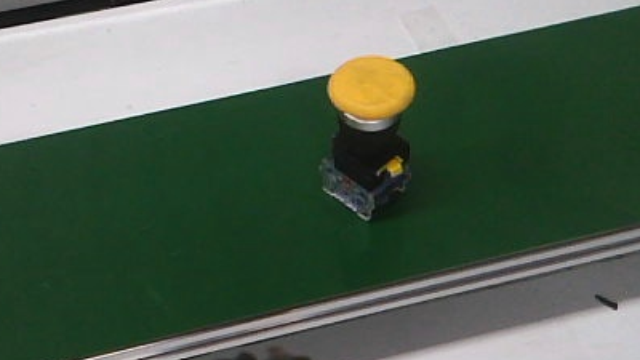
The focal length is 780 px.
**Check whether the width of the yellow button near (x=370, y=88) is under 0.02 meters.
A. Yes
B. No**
B.

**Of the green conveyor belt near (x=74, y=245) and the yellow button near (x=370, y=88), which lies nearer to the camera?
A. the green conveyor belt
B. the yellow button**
B.

